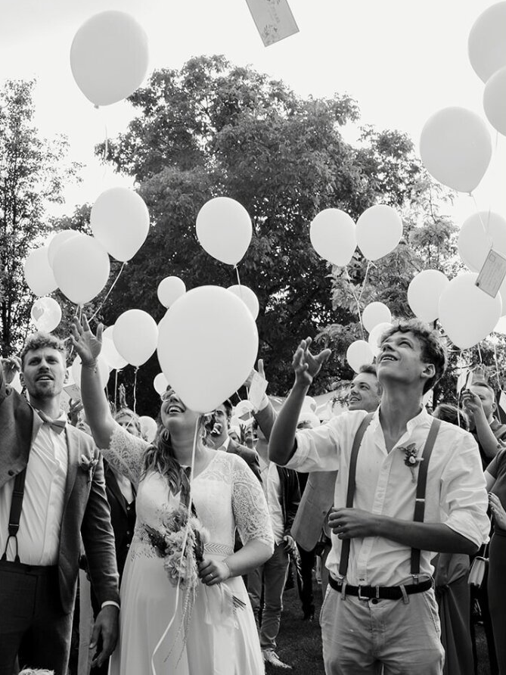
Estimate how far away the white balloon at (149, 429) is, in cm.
662.5
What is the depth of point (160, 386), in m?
11.031
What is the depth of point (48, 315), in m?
7.742
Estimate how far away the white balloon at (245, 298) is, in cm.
692.8
